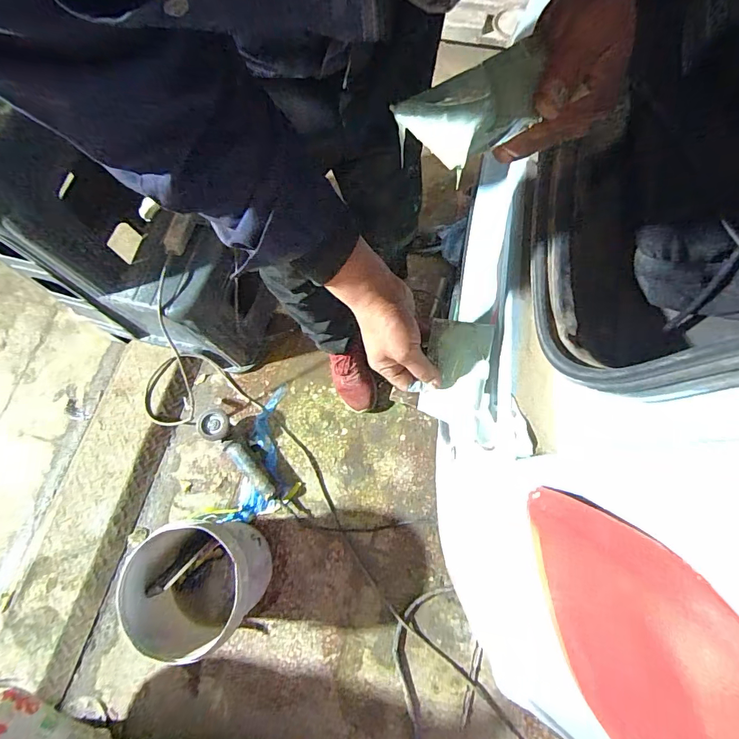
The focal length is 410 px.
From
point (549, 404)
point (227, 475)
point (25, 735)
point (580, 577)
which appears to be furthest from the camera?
point (227, 475)

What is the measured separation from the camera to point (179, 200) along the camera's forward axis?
335 millimetres

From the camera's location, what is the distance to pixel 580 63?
0.879 feet

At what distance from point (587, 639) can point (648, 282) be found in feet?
1.293

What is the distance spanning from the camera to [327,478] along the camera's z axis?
1.107m

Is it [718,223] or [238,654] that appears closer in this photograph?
[718,223]

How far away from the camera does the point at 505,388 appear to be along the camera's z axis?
18.85 inches

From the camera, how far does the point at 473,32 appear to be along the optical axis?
137.6cm

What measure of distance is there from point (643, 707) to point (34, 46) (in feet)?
1.653

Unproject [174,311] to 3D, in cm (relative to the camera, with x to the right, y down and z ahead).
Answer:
(-45.3, -13.3, 94.6)

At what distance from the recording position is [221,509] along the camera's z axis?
108.7 centimetres

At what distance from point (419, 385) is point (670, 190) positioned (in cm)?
41.8

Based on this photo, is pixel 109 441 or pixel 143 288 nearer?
pixel 143 288

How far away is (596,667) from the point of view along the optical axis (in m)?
0.264

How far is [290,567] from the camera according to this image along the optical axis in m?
1.053

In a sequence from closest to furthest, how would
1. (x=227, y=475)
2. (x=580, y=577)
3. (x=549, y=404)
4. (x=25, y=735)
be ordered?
1. (x=580, y=577)
2. (x=549, y=404)
3. (x=25, y=735)
4. (x=227, y=475)

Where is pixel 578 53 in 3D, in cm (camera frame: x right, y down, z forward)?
(13.6, -20.6, 26.6)

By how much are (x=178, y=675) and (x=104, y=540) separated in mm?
392

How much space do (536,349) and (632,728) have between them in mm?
340

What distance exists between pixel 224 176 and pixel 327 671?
108.7 cm

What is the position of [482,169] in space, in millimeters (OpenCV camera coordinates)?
(190, -336, 684)

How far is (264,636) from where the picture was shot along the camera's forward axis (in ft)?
3.316
